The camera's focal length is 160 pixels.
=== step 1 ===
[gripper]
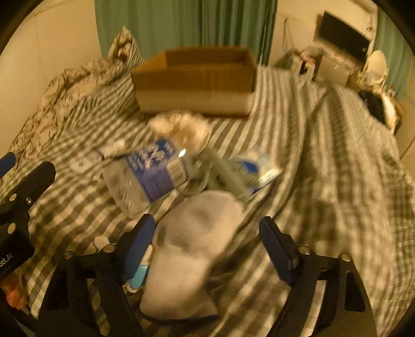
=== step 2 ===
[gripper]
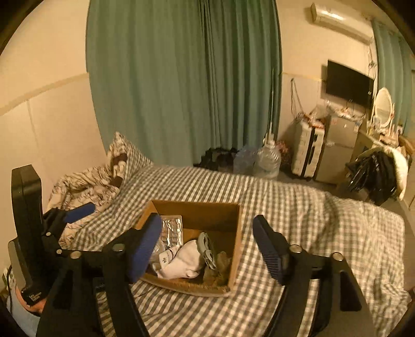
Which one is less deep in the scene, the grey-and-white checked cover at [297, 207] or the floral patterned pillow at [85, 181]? the grey-and-white checked cover
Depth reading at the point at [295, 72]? 139.9 cm
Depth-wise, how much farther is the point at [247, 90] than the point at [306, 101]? 26.4 cm
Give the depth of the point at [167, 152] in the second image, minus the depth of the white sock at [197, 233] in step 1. 126.2 cm
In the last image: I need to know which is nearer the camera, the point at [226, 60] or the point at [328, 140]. the point at [328, 140]
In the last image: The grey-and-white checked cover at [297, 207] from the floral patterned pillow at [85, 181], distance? 75.2 cm
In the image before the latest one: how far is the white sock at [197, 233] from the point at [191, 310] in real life 6.6 cm
